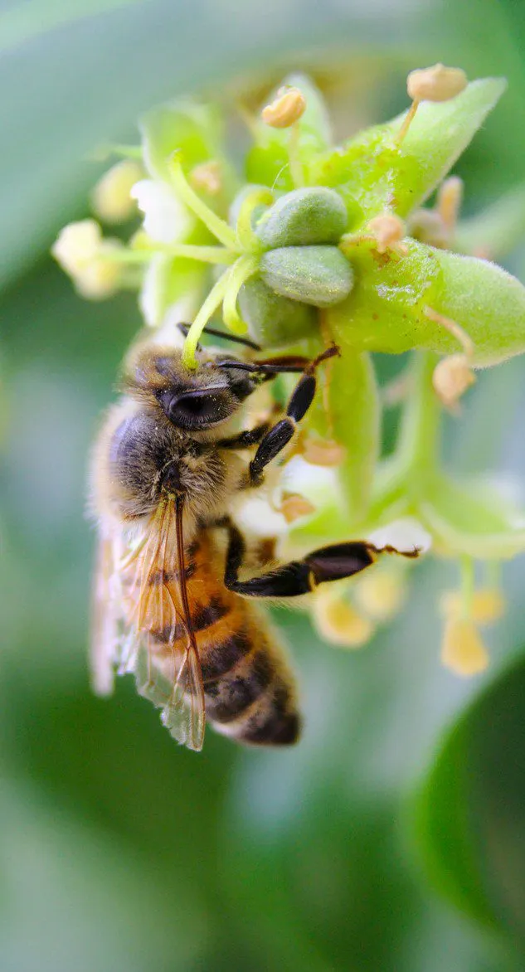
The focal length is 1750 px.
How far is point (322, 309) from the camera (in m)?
0.05
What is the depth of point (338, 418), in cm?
4.9
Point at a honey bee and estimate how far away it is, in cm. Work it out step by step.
Pixel: (199, 543)
Edges: (182, 325), (199, 747)
Span in the image = √((199 - 182)² + (747 - 325)²) = 422 px
Physical span ≈ 1.2 cm
Distance from the camera = focal length × physical span / span in the image = 1750 × 1.2 / 422 = 5.0 cm
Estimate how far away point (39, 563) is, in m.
0.07
